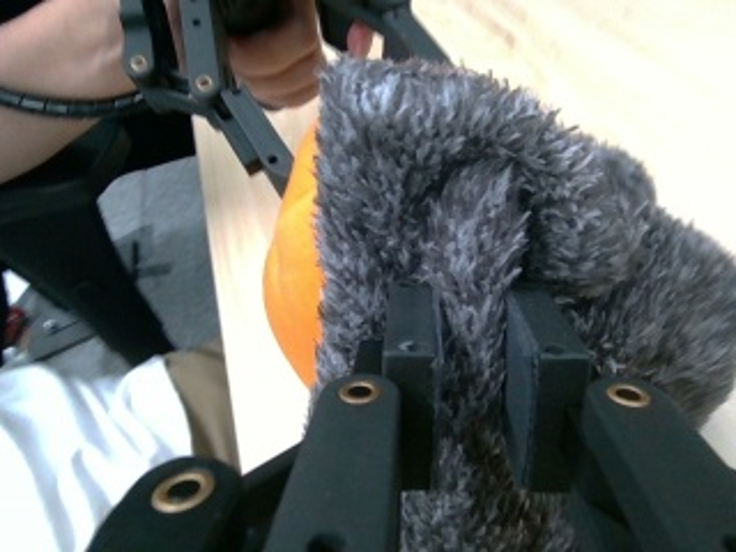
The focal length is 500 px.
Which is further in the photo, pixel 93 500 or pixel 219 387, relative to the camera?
pixel 219 387

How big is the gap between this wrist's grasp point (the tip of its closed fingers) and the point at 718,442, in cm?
14.5

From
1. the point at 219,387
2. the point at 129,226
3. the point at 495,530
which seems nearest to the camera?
the point at 495,530

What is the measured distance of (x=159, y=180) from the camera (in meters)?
1.723

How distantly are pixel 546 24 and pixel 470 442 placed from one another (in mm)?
393

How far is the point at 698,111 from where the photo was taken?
0.279m

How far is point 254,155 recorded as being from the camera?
0.165 metres

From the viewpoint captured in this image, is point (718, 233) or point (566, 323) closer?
point (566, 323)

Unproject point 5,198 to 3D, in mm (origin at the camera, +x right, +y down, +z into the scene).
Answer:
(-259, -56, 383)

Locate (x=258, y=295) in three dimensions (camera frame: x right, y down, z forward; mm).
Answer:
(-64, 12, 304)

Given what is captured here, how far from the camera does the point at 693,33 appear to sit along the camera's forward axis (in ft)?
1.055

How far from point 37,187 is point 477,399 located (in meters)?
0.394

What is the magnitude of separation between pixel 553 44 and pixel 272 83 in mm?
233

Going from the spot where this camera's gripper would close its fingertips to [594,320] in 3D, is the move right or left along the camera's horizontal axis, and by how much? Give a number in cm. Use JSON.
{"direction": "right", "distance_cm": 2.4}

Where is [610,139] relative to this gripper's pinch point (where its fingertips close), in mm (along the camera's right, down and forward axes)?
(127, -89, 178)

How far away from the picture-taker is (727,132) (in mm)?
263

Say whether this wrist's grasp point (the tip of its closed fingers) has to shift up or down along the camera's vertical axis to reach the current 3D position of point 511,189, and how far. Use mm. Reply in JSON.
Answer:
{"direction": "up", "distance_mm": 21}

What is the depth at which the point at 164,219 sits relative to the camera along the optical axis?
158.8 cm

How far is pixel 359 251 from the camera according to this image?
3.59 inches

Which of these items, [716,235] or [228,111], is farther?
[716,235]

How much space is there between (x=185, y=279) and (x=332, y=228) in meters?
1.388

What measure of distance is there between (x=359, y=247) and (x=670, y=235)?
6.0 cm

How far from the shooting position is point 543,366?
0.069 meters

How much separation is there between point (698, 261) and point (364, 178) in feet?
0.219

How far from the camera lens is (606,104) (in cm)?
30.8

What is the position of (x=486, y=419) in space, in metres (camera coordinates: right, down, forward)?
(0.021, 0.025, 0.087)

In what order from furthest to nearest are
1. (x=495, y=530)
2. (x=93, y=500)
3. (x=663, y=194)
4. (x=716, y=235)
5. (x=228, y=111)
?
(x=93, y=500), (x=663, y=194), (x=716, y=235), (x=228, y=111), (x=495, y=530)
